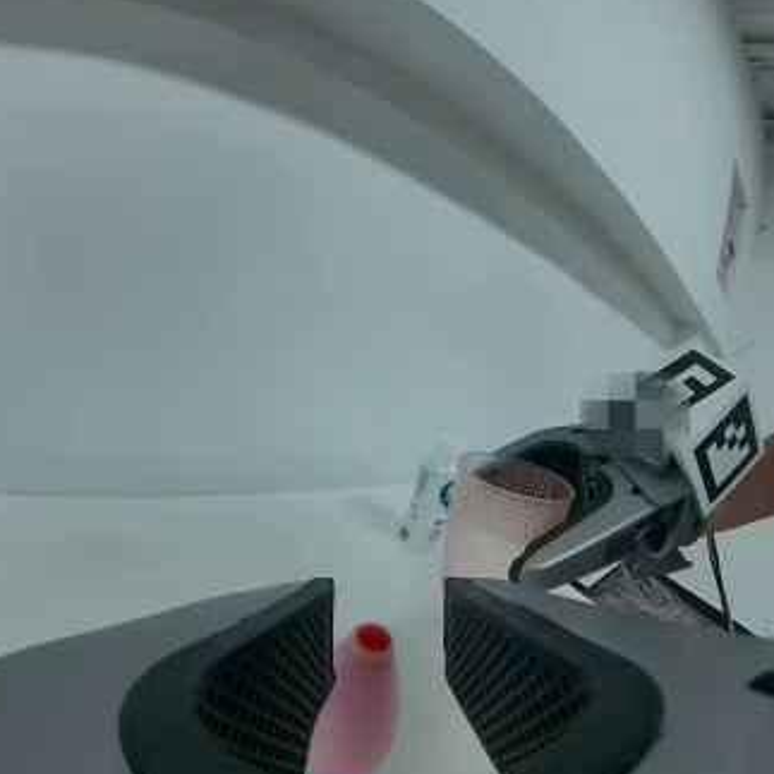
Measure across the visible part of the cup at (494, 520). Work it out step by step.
True size ~ 6.2 cm
Edges: (448, 511), (549, 531)
Apparent size = sqrt((549 - 448)**2 + (531 - 511)**2) = 103 px
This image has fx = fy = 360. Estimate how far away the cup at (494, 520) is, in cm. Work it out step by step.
Depth = focal length * true size / apparent size = 360 * 6.2 / 103 = 21.7 cm
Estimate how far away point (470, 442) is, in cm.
85.6
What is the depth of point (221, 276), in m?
0.460
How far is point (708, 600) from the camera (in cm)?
157.0
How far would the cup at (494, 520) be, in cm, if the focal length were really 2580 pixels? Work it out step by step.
Depth = focal length * true size / apparent size = 2580 * 6.2 / 103 = 155.3 cm
